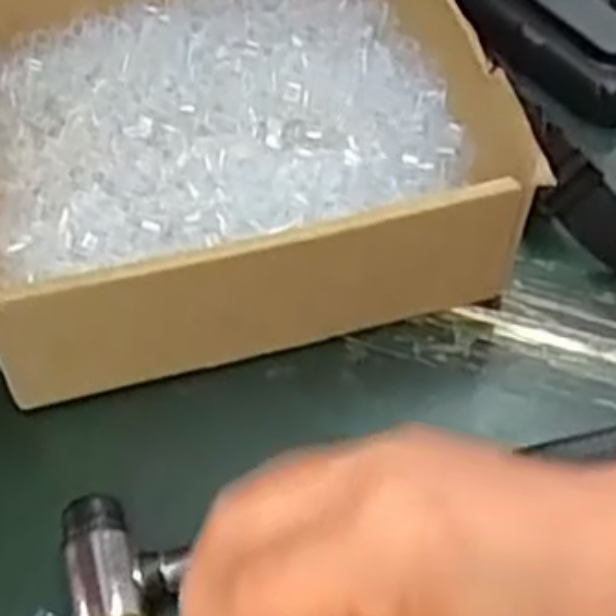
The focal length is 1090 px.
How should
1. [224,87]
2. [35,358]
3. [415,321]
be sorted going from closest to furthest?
[35,358]
[415,321]
[224,87]

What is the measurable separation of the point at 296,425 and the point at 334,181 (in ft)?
0.312

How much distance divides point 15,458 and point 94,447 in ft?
0.097

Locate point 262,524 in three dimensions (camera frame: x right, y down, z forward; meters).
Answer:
(-0.012, 0.057, 0.290)

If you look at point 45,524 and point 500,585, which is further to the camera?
point 45,524

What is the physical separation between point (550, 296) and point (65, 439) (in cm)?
19.7

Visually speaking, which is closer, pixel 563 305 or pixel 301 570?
pixel 301 570

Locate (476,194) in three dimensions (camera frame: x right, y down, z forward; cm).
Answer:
(5.8, -3.9, 37.9)

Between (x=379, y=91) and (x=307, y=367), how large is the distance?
12.1 centimetres

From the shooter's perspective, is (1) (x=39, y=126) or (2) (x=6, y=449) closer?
(2) (x=6, y=449)

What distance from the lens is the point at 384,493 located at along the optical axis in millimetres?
272

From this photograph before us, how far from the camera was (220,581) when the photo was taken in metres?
0.296

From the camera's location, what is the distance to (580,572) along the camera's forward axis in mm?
267

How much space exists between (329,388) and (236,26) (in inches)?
6.96

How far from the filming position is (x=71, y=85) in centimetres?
47.3

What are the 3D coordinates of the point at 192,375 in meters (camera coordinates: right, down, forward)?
(-0.044, 0.026, 0.415)

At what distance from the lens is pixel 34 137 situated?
46.0cm

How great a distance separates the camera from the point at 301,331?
0.414 metres

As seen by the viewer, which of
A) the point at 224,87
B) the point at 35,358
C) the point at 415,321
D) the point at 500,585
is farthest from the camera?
the point at 224,87

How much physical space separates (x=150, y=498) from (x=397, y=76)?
0.201 m

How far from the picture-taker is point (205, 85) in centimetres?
47.3

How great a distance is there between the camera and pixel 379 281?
1.317 ft

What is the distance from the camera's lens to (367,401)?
420 mm
